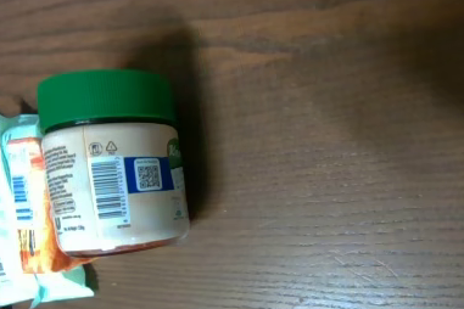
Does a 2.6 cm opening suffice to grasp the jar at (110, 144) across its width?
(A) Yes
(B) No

(B)

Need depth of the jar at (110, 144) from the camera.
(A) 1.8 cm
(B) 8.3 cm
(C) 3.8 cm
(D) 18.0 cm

(D)

